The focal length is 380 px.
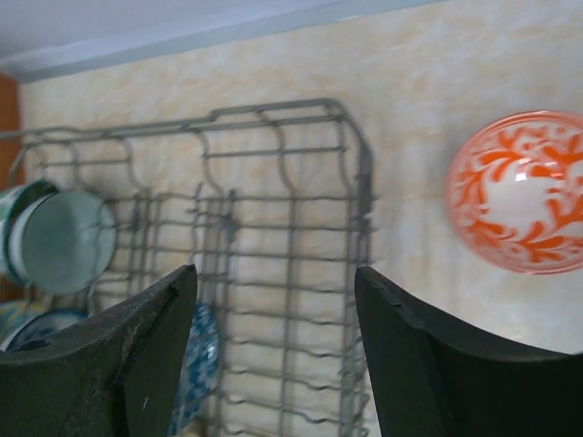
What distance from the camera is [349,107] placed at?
37.3 centimetres

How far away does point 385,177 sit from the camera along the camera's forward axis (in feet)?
1.155

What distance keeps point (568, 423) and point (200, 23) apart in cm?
49.8

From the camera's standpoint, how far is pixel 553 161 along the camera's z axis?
0.287 meters

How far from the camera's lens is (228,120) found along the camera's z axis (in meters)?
0.420

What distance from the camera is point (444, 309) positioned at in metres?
0.322

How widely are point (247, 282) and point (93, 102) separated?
1.089 ft

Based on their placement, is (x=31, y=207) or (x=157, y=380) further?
(x=31, y=207)

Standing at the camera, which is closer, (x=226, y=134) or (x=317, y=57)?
(x=317, y=57)

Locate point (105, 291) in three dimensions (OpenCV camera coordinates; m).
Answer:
(-0.226, 0.089, 0.451)

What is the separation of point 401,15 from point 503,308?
0.934ft

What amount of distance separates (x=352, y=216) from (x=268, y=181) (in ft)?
0.319

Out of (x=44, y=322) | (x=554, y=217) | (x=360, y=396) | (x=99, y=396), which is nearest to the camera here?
(x=99, y=396)

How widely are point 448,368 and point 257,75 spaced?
0.398m

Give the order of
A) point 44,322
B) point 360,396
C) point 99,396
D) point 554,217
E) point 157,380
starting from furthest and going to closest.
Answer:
point 44,322 > point 360,396 > point 554,217 > point 157,380 > point 99,396

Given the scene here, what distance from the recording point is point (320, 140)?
37.9 cm

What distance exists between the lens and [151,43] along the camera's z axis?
1.570ft

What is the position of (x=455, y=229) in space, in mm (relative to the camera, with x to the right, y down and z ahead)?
(120, 8, 276)

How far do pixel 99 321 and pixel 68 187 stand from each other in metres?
0.485

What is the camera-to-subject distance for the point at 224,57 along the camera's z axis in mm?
432

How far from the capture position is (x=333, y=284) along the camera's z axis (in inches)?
14.06

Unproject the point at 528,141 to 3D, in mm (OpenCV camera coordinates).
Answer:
(180, -59, 286)

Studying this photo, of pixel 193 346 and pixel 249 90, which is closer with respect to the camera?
pixel 193 346
